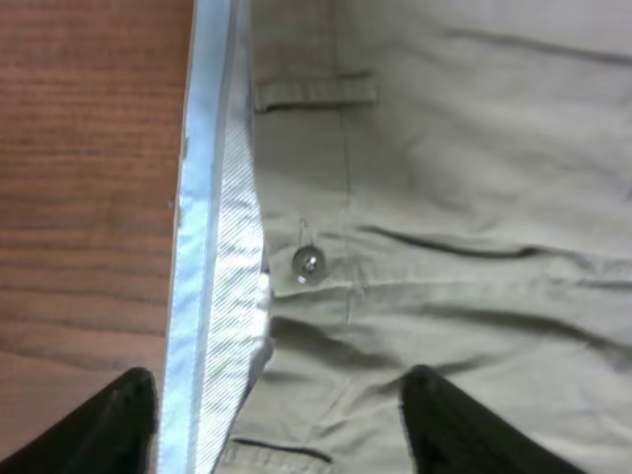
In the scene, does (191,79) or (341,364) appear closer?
(191,79)

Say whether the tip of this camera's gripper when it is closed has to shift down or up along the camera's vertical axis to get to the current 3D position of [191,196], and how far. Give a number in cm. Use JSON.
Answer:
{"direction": "up", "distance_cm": 5.2}

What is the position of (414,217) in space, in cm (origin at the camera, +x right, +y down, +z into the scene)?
(4.5, -0.9, 20.4)

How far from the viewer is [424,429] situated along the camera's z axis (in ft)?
0.278

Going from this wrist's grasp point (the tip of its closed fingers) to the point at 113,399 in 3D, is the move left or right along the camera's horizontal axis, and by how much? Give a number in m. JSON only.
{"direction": "left", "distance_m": 0.026}

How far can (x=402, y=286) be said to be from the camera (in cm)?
20.9

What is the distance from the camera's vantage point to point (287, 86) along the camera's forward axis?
193 mm

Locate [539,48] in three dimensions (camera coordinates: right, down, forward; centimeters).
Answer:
(10.2, -8.6, 20.3)

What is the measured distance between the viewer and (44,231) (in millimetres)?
186

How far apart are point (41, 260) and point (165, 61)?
0.107 m

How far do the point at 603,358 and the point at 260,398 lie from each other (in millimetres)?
174

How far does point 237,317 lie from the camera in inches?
7.88

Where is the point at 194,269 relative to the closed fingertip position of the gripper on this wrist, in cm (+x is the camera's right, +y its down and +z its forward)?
(-4.8, -1.9, 10.0)

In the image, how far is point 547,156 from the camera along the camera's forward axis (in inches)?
8.33

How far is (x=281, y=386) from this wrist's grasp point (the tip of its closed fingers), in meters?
0.118

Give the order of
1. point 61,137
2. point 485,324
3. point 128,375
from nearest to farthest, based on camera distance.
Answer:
point 128,375 → point 61,137 → point 485,324

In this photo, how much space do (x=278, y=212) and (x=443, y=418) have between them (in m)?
0.134

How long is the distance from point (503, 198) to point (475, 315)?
0.191 ft

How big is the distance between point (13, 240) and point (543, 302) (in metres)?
0.254

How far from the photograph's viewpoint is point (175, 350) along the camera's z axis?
199 millimetres

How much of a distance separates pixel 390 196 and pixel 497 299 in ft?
0.244

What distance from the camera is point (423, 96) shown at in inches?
7.94

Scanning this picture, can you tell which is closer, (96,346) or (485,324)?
(96,346)

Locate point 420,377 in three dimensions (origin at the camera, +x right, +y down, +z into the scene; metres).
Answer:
(0.021, 0.028, 0.089)

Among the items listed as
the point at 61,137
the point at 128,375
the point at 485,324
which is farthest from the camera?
the point at 485,324

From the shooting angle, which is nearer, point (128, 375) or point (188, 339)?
point (128, 375)

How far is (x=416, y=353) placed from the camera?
8.46 inches
